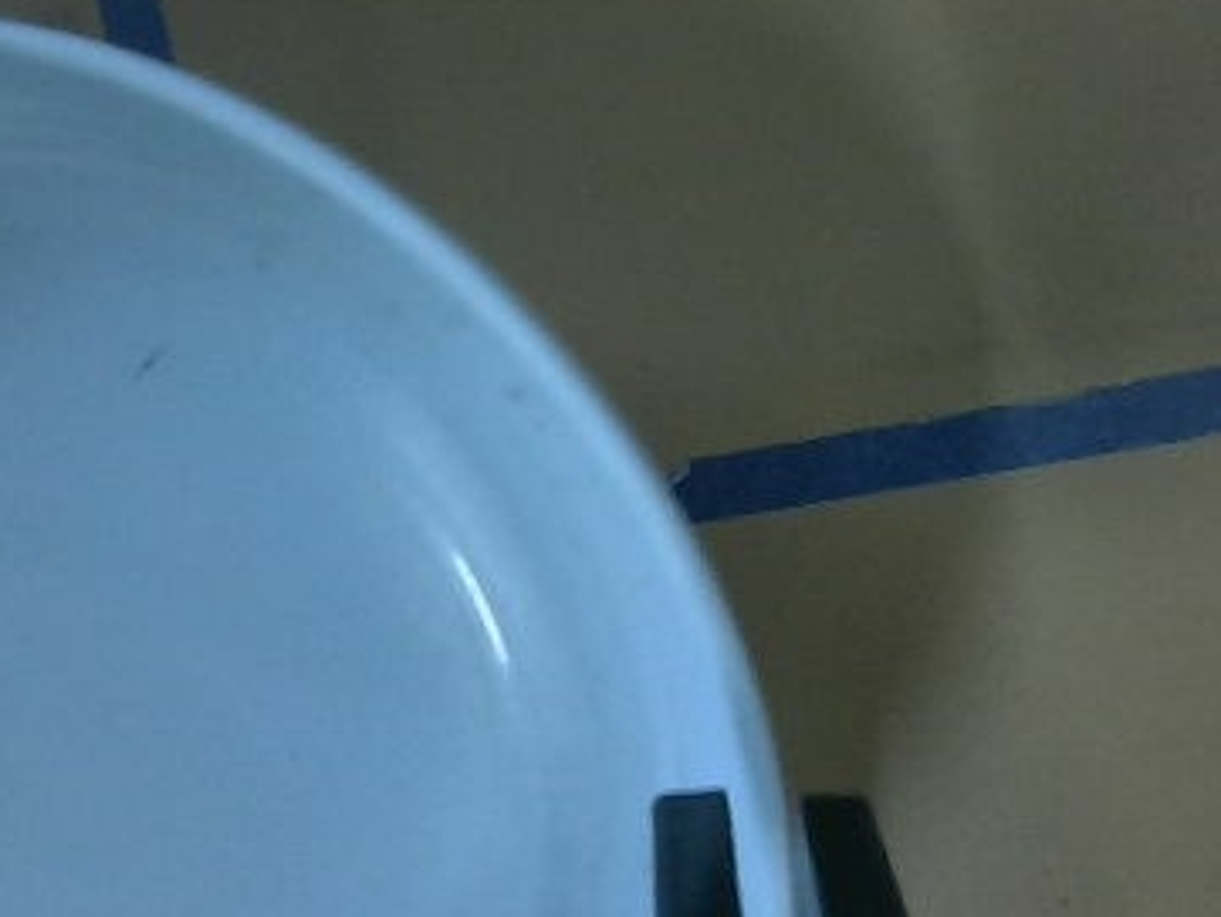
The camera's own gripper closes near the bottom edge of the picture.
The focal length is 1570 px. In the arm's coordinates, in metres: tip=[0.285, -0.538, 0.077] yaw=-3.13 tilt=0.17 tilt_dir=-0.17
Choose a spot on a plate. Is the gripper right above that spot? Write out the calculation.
Plate: pixel (143, 651)
Where the gripper would land: (809, 662)
Offset right in the picture ≈ -0.096 m
Offset up in the picture ≈ 0.005 m
Picture right, in the arm's axes = (cos(yaw), sin(yaw)) = (cos(-3.13), sin(-3.13)) = (-1.000, -0.012)
Picture up, in the arm's axes = (-sin(yaw), cos(yaw)) = (0.012, -1.000)
Move = offset right × picture right + offset up × picture up = -0.096 × (-1.000, -0.012) + 0.005 × (0.012, -1.000) = (0.096, -0.004) m
Goal = tip + move = (0.285, -0.538) + (0.096, -0.004) = (0.381, -0.542) m
Length of the move = √(0.096² + (-0.004)²) = 0.096 m
Lined up (within 0.02 m)? 0.096 ≥ 0.02, so no
